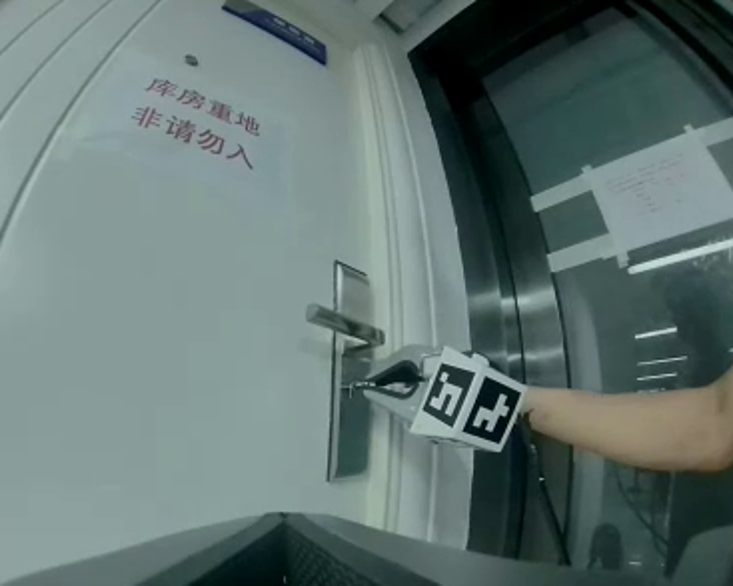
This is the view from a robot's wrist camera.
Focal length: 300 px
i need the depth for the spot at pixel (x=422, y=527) 0.397 m.
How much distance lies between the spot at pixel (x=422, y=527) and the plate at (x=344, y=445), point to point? 0.203 m.
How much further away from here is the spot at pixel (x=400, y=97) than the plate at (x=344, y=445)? 0.473 m.
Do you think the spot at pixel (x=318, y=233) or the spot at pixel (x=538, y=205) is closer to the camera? The spot at pixel (x=318, y=233).
